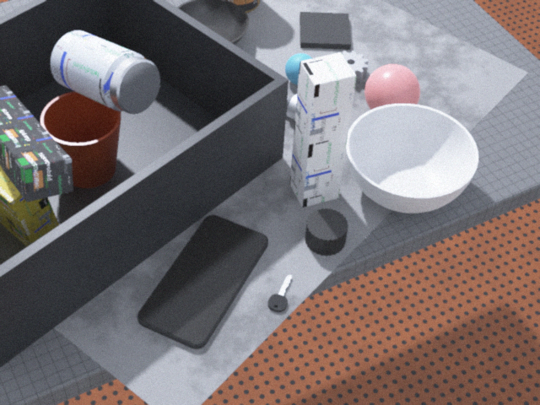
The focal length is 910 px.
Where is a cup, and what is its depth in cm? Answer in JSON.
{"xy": [84, 126], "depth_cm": 103.0}
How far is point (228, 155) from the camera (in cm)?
96.7
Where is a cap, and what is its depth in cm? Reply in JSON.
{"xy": [326, 232], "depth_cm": 95.7}
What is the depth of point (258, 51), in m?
1.191
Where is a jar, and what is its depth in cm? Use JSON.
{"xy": [105, 72], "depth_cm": 92.2}
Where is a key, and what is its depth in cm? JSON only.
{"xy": [279, 298], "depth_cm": 92.7}
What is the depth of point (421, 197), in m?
0.947
